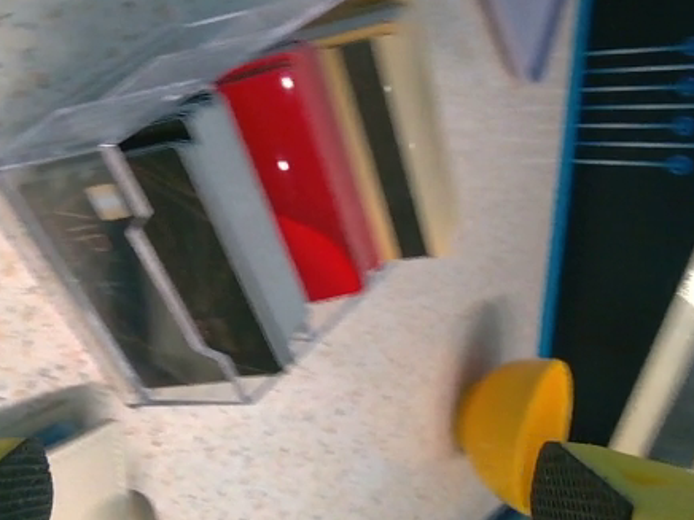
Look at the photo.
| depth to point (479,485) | 21.4 inches |
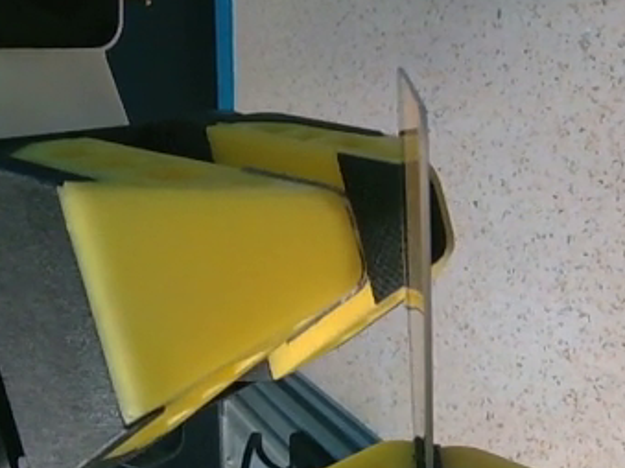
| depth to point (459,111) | 16.0 inches |
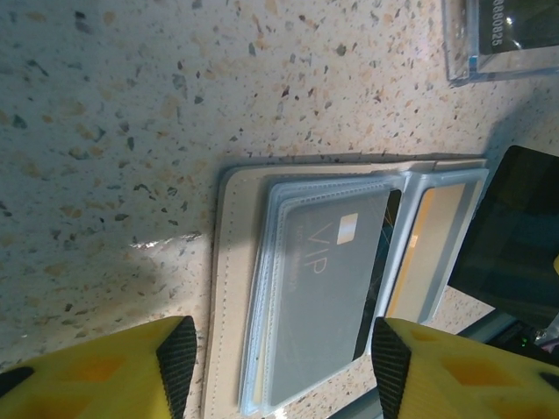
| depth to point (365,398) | 8.4 inches |
